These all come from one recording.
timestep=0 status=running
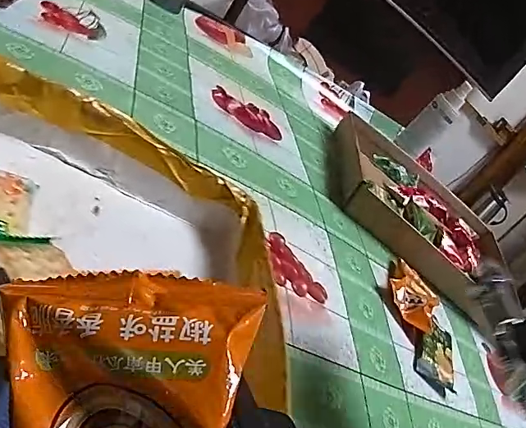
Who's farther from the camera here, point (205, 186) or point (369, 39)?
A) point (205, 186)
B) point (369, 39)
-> B
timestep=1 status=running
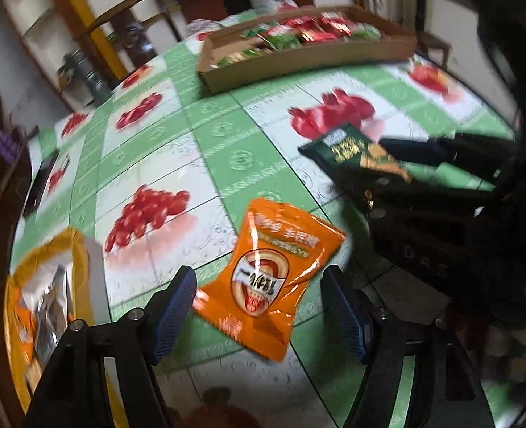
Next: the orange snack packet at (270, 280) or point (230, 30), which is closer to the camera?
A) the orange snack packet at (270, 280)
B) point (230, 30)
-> A
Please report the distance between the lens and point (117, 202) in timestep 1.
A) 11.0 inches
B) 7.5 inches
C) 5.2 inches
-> B
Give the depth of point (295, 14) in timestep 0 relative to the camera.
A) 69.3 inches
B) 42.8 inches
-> A
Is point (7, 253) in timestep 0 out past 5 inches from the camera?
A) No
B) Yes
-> B
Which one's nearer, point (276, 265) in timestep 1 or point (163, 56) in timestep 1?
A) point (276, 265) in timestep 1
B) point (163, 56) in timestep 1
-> A
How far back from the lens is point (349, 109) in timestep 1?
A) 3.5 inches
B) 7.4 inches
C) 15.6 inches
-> B
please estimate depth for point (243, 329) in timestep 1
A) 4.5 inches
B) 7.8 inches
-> A
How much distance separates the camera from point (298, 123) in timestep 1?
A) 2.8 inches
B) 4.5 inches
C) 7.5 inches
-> C
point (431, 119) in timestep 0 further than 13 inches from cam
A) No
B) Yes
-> B
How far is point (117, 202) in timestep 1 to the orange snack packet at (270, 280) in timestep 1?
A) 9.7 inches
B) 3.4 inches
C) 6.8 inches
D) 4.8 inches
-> C
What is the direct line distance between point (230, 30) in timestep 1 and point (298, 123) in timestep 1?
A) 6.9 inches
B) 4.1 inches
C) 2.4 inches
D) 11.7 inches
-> D
